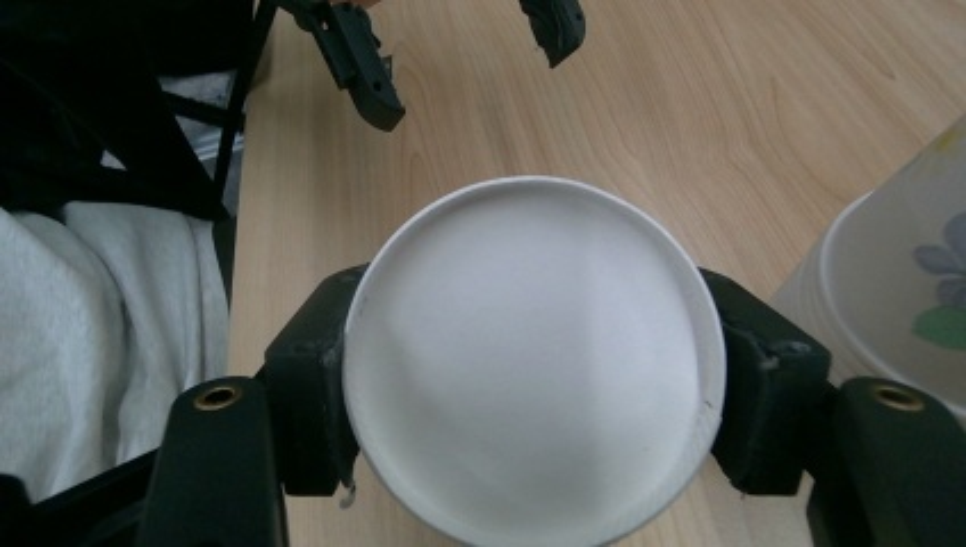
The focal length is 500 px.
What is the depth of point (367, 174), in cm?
32.6
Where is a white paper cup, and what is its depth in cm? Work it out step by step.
Position in the image: (534, 379)
Endpoints: (345, 361), (723, 361)
Size in pixels = 723 − 345 = 378 px
Actual size ≈ 5.7 cm
Distance from the camera = focal length × actual size ÷ size in pixels = 500 × 5.7 ÷ 378 = 7.5 cm
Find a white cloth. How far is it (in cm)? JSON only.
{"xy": [112, 292], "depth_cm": 29.8}
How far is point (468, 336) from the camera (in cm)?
8.0
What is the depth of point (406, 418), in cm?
7.8
